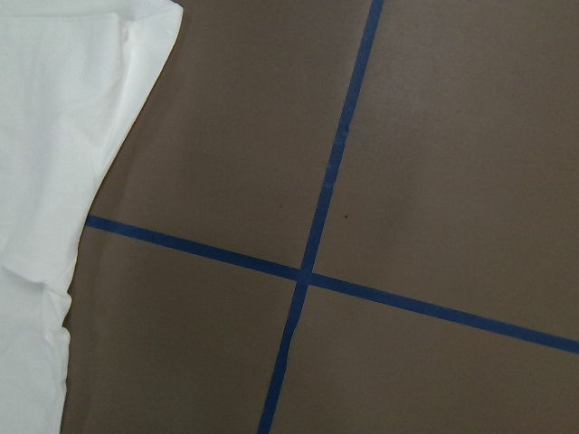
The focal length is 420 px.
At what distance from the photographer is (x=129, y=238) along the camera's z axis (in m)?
0.35

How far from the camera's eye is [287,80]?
356 mm

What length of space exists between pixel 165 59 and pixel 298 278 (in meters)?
0.22

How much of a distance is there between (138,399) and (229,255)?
0.14 metres

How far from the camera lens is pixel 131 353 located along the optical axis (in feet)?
1.12

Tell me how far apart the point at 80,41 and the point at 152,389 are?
0.947ft

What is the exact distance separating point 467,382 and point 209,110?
30.8 cm

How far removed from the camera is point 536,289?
1.116 ft

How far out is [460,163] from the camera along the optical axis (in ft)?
1.14

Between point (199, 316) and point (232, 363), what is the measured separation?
0.156 feet

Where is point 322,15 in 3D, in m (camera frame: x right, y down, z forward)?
(0.027, -0.172, 0.359)

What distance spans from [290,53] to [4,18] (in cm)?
25.1

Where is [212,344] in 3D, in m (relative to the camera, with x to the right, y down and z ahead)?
(-0.064, 0.105, 0.341)

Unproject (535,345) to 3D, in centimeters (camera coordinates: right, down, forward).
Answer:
(19.8, 10.5, 33.7)

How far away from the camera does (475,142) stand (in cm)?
34.9

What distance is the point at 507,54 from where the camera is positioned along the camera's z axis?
1.163 feet

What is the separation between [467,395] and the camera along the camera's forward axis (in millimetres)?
335

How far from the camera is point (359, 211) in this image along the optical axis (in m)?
0.35
